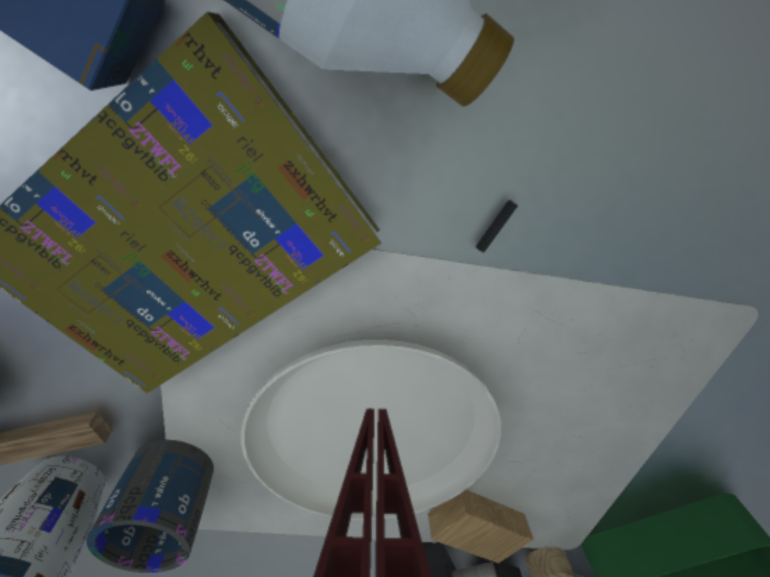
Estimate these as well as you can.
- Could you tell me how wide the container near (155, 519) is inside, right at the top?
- about 2 in
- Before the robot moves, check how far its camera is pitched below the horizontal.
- about 59 degrees
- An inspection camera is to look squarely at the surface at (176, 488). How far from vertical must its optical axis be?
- about 88 degrees
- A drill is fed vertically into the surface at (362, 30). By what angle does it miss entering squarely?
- about 41 degrees
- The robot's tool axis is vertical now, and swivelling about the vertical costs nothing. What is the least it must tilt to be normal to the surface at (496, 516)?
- about 89 degrees
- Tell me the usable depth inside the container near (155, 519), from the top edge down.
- about 2 in
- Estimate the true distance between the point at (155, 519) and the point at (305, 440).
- about 4 in
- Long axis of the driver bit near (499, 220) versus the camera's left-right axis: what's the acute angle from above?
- about 61 degrees
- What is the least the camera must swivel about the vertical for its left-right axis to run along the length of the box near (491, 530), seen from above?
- about 35 degrees
